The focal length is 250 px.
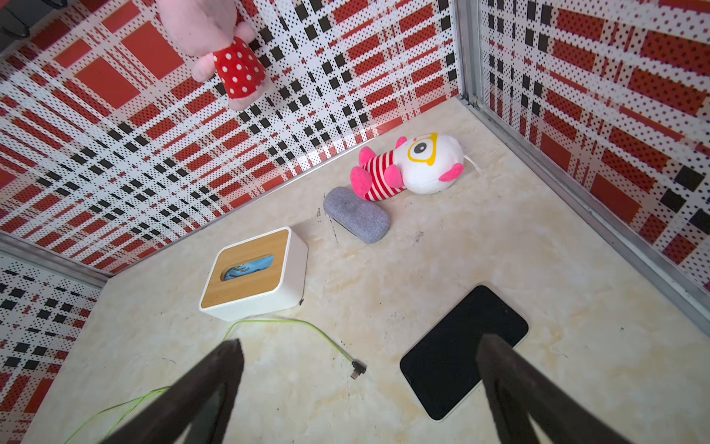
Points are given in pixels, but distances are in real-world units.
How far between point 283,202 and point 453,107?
45.2cm

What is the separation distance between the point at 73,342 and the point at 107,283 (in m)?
0.157

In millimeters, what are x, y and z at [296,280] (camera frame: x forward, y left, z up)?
(429, 106, -100)

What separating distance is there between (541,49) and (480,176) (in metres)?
0.187

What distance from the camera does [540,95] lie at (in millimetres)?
408

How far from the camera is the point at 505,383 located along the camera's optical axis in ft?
0.261

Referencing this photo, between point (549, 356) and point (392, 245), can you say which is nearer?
point (549, 356)

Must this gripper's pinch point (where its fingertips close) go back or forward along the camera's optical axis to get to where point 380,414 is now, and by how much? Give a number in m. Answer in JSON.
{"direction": "forward", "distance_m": 0.198}

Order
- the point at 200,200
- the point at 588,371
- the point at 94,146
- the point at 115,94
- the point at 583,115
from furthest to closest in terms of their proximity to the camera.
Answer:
the point at 200,200
the point at 94,146
the point at 115,94
the point at 583,115
the point at 588,371

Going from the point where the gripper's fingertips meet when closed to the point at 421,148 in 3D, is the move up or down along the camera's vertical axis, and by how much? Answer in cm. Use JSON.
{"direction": "up", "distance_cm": 15.3}

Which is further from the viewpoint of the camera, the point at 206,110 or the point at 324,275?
the point at 206,110

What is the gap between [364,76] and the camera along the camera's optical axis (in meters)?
0.557

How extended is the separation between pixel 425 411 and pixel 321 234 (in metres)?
0.319

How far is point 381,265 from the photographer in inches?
15.98

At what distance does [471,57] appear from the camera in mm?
530

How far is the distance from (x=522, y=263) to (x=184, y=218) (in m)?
0.833

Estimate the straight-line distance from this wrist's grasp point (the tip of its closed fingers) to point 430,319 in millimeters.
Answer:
265

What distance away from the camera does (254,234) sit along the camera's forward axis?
1.949ft

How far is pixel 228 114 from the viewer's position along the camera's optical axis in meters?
0.563

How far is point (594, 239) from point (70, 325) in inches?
47.81

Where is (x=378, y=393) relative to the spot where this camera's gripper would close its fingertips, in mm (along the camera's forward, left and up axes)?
(211, -25, -151)

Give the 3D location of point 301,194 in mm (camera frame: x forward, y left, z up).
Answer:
(610, 137, 56)

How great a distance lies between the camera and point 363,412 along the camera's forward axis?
0.301 meters

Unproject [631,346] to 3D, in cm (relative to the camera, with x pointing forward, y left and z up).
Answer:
(24.2, -26.9, -11.7)

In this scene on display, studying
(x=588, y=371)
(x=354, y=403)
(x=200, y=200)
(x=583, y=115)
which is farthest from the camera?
(x=200, y=200)

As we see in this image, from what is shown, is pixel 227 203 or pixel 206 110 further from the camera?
pixel 227 203

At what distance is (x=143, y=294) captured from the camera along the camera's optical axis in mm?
643
